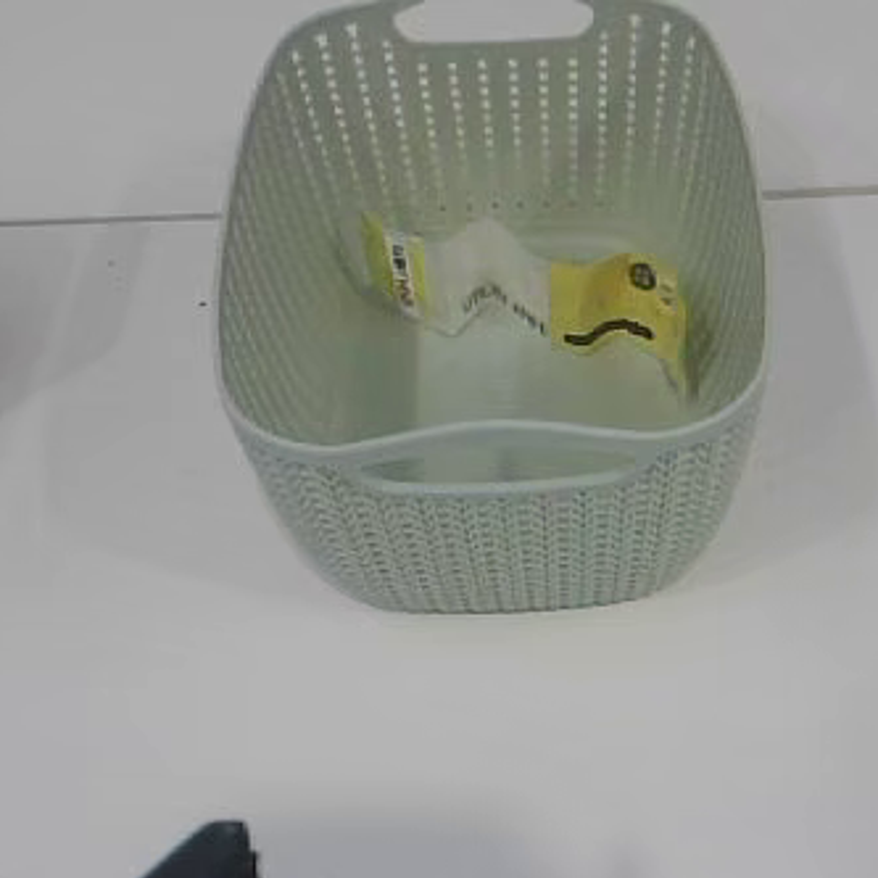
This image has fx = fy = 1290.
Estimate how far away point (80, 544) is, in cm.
42.9
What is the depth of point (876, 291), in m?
0.491
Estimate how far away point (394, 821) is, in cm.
36.7
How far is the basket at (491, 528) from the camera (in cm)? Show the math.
True span ≈ 15.8 cm
Opposite edges: (217, 307), (765, 307)
Span in pixels = 765 − 217 = 548 px
Distance = focal length × true span / span in pixels = 1290 × 15.8 / 548 = 37.2 cm
